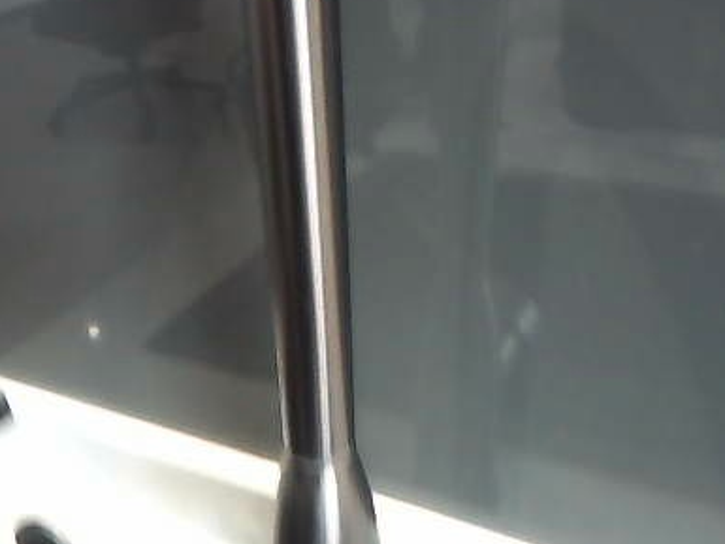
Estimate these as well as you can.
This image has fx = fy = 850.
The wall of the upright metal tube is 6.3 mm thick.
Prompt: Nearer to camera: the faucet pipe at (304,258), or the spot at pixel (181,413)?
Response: faucet pipe at (304,258)

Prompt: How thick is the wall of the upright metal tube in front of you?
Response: 6.3 mm

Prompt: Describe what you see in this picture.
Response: A shiny metal tube that widens at its base stands in front of a dark, glossy grey panel with faint reflections, above a bright white surface.

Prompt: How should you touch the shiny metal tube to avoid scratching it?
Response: Gently, with soft padding

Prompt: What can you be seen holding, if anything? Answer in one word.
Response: Nothing

